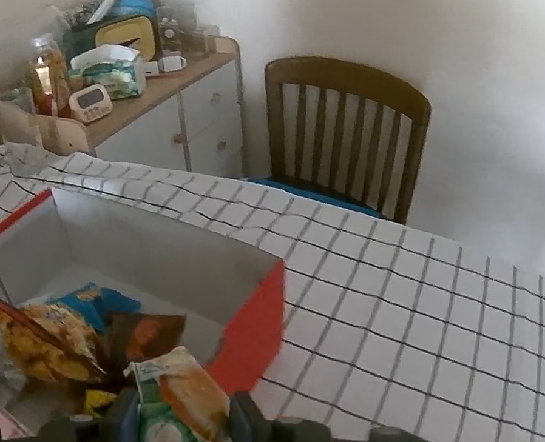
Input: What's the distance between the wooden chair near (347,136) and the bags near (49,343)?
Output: around 97.8 cm
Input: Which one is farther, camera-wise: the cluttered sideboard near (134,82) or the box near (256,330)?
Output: the cluttered sideboard
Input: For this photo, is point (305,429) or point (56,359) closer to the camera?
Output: point (305,429)
